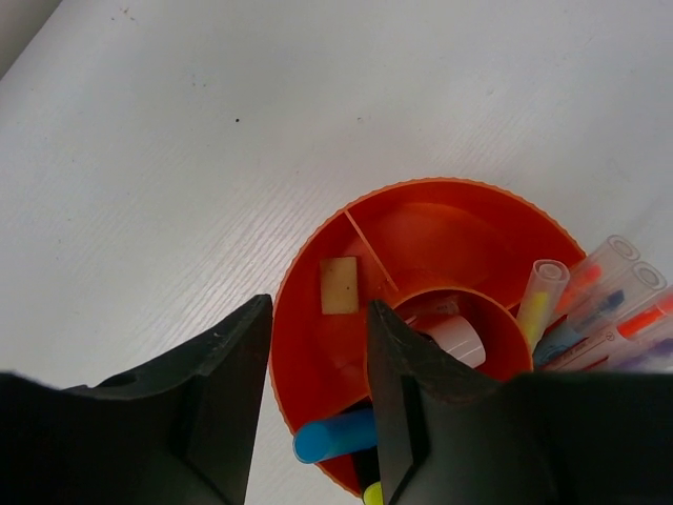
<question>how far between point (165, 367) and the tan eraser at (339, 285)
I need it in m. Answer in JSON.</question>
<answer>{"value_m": 0.158}</answer>
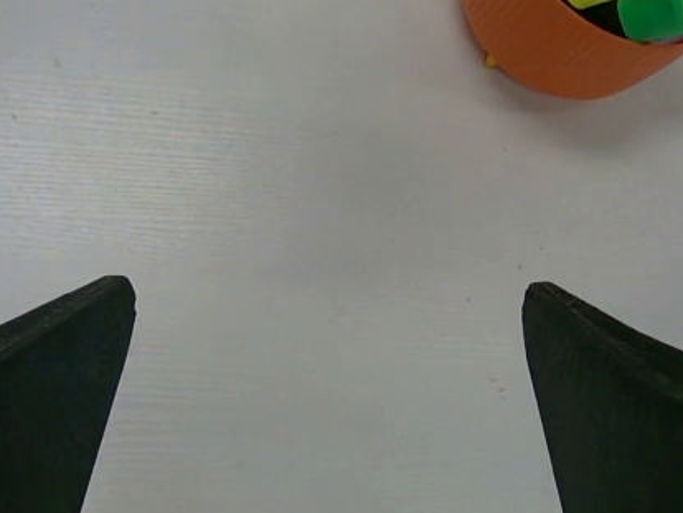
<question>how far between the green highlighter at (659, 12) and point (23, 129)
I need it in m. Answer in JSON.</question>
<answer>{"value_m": 0.327}</answer>
